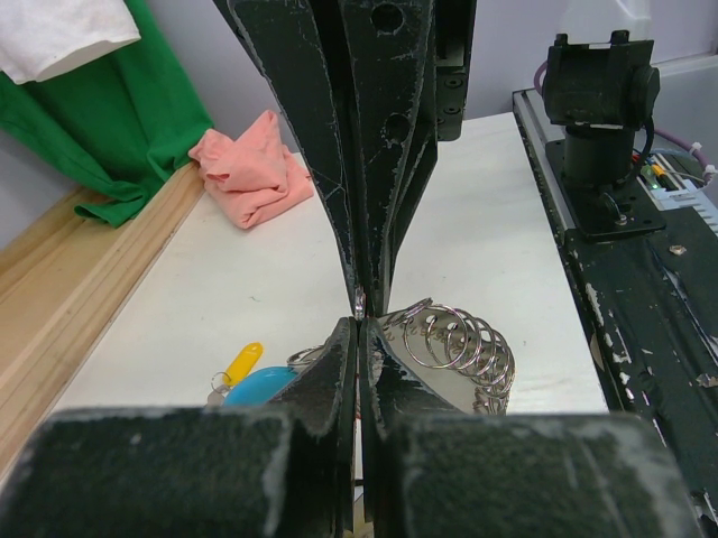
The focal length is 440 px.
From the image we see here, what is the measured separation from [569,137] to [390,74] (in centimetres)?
37.9

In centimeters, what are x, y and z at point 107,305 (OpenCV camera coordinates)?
(-29.1, 4.2, 48.9)

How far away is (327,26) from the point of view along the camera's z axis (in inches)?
4.18

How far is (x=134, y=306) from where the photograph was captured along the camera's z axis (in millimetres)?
507

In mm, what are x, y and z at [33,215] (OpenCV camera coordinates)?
(-516, -81, 671)

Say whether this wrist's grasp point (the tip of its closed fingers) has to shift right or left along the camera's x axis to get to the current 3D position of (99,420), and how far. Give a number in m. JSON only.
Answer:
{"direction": "left", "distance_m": 0.018}

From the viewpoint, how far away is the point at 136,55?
2.052ft

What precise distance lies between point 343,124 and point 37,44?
0.594m

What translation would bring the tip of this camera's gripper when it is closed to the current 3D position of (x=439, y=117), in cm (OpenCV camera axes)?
(3.0, -7.7, 1.8)

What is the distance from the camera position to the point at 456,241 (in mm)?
453

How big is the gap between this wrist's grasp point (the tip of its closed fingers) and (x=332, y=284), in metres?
0.302

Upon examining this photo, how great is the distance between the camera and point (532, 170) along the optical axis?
525 mm

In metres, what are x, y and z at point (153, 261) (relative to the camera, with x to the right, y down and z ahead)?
(-0.279, -0.009, 0.572)

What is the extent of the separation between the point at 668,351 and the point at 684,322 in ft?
0.100

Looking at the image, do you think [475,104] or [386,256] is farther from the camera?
[475,104]

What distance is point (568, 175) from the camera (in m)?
0.452

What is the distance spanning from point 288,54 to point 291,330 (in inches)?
12.83

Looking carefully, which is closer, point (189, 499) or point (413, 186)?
point (189, 499)

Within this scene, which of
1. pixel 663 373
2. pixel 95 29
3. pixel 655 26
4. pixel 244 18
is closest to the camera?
pixel 244 18

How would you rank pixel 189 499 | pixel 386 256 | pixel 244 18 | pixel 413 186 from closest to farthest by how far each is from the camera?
1. pixel 189 499
2. pixel 244 18
3. pixel 386 256
4. pixel 413 186

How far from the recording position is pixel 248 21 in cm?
10.5

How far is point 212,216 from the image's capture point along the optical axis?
0.636 m

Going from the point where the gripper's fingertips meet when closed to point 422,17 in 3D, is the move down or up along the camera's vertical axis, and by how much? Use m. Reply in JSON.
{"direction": "up", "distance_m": 0.077}

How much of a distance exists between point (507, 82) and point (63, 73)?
2.066 ft

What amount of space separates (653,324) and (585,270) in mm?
73

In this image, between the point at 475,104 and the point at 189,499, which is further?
the point at 475,104

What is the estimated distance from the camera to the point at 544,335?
336 millimetres
